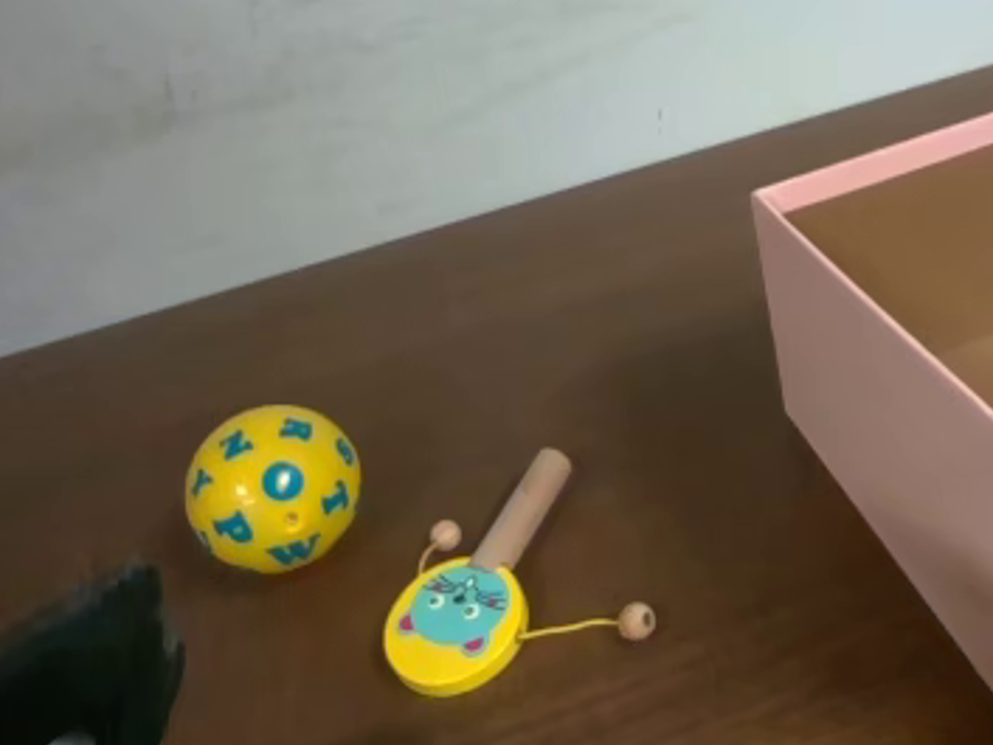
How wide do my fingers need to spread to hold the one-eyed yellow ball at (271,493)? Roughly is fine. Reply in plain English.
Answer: To fit around the one-eyed yellow ball at (271,493), the fingers should spread 6 centimeters.
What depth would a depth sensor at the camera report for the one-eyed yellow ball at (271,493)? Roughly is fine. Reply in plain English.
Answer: Along the camera's viewing axis, the one-eyed yellow ball at (271,493) is 33 centimeters out.
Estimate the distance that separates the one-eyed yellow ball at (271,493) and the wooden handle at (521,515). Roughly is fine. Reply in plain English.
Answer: As the crow flies, the one-eyed yellow ball at (271,493) to the wooden handle at (521,515) is 9 centimeters.
